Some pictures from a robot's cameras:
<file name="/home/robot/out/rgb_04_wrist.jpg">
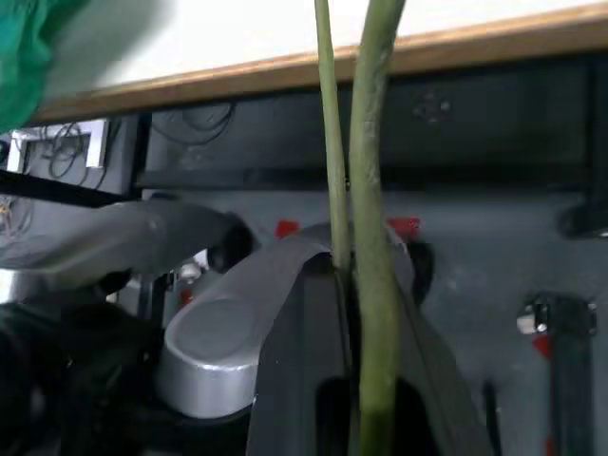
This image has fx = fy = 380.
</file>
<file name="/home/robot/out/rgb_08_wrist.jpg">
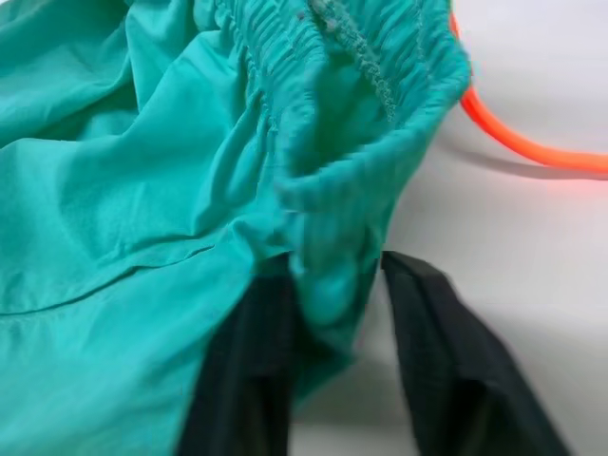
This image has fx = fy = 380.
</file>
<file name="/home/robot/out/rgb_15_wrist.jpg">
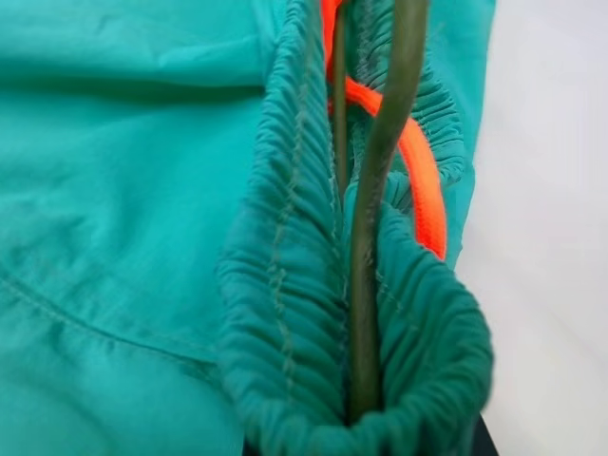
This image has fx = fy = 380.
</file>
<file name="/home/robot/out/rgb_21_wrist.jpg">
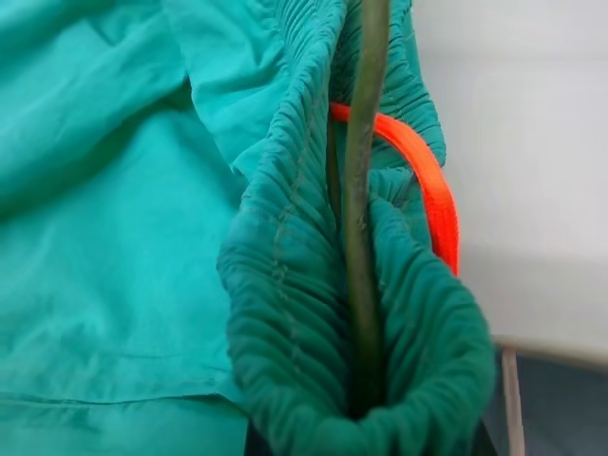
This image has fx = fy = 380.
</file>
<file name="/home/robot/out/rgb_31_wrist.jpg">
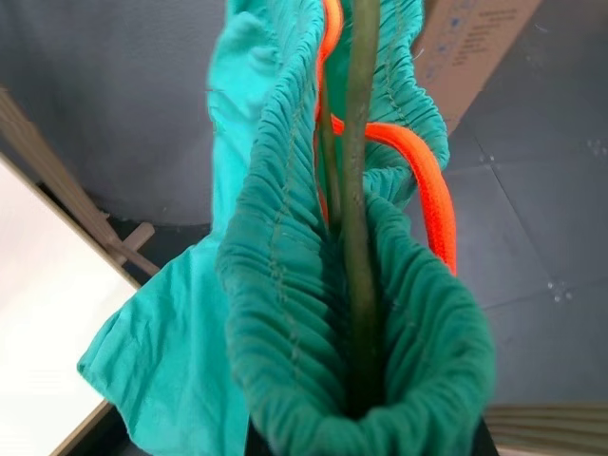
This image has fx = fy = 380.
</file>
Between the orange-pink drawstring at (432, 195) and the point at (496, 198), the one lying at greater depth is the point at (496, 198).
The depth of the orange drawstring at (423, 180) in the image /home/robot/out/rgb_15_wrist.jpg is 8.7 cm.
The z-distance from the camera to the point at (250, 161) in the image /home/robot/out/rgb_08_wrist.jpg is 11.7 cm.
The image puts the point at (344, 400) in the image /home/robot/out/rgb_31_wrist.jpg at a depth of 7.4 cm.
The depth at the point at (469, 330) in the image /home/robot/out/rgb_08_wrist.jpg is 6.7 cm.
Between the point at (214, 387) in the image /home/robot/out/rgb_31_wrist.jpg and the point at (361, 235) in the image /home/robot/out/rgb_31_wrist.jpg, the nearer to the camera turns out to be the point at (361, 235) in the image /home/robot/out/rgb_31_wrist.jpg.
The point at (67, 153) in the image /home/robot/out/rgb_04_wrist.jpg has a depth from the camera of 115.6 cm.
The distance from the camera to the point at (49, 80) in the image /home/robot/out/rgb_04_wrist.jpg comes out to 26.2 cm.
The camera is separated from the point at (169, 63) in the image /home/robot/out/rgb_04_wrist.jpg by 21.4 cm.
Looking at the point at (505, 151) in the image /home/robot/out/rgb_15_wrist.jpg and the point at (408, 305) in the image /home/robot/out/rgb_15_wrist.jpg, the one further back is the point at (505, 151) in the image /home/robot/out/rgb_15_wrist.jpg.
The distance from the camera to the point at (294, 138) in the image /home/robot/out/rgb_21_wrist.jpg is 7.7 cm.
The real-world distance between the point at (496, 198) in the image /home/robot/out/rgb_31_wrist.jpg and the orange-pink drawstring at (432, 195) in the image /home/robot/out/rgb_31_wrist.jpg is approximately 145.6 cm.
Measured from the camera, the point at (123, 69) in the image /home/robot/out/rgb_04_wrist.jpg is 23.2 cm away.
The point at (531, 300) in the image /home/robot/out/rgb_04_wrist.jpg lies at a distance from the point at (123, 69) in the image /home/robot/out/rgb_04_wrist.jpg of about 76.0 cm.
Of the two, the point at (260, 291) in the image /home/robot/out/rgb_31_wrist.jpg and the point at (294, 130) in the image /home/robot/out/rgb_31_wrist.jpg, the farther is the point at (294, 130) in the image /home/robot/out/rgb_31_wrist.jpg.
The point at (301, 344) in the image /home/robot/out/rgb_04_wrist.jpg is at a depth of 6.3 cm.
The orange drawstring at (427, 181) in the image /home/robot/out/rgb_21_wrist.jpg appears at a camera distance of 8.3 cm.
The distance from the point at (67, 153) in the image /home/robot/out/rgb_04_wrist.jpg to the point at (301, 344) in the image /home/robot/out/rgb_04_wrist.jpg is 133.3 cm.
